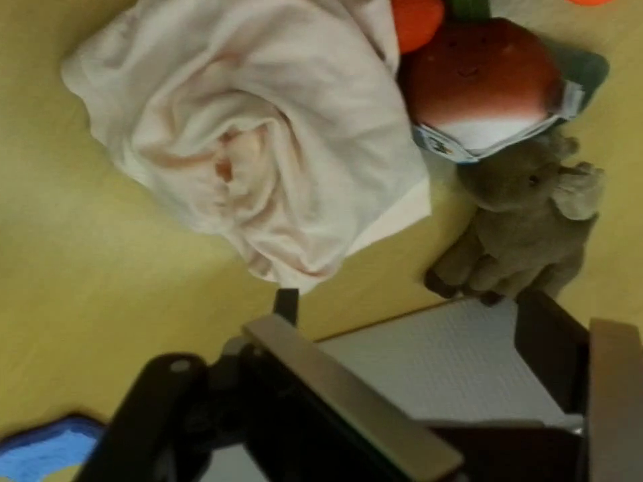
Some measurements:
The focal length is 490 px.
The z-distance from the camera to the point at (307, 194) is 11.0 in.
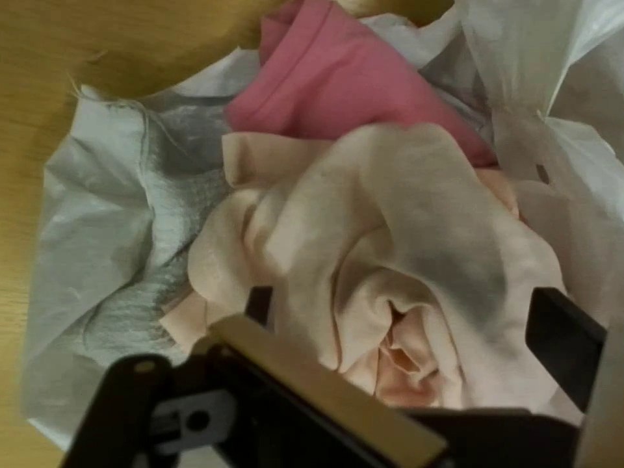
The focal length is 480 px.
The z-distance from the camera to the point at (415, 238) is 6.9 in.
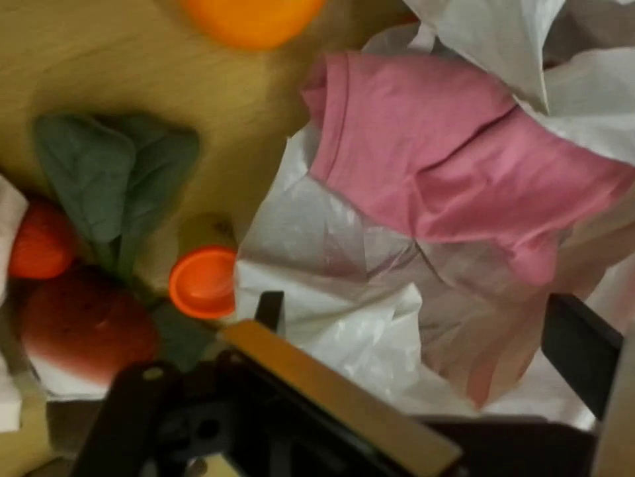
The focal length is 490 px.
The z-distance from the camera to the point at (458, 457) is 2.9 in.
